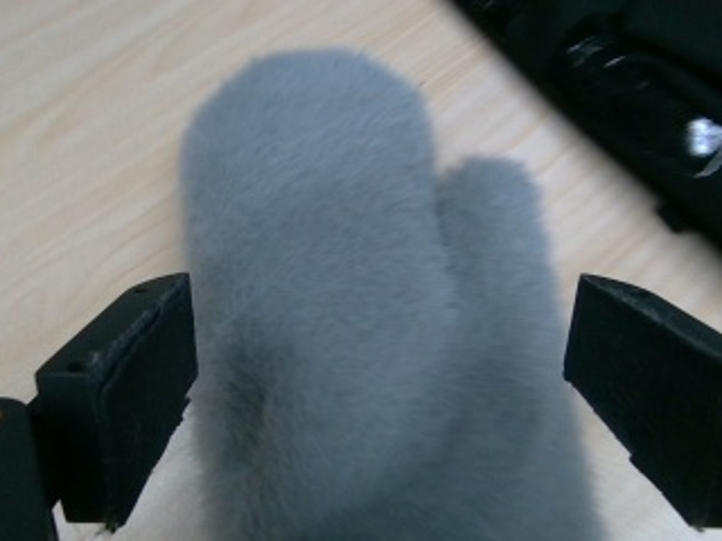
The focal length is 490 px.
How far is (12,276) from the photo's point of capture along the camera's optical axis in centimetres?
15.7

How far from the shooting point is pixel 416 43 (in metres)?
0.200

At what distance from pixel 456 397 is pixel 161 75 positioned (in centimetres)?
16.9

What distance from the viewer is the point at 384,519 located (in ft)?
0.366

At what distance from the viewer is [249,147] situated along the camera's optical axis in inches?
6.89

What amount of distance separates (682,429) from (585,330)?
0.023m

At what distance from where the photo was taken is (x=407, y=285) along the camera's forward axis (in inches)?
5.74

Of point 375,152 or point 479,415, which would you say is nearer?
point 479,415

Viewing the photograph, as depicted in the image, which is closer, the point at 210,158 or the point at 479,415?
the point at 479,415

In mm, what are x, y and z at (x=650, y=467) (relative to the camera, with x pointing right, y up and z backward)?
(44, -30, -77)

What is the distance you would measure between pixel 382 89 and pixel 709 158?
0.361 feet

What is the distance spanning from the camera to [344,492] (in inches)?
4.48

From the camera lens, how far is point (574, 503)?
0.128 meters

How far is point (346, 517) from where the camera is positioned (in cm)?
11.1

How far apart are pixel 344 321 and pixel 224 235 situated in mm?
52

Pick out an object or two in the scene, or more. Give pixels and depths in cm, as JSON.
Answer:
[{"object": "mitten", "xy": [335, 282], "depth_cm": 14.6}, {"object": "black glove", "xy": [696, 147], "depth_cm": 15.5}]

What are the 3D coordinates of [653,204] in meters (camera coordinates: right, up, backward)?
(0.096, 0.022, -0.166)
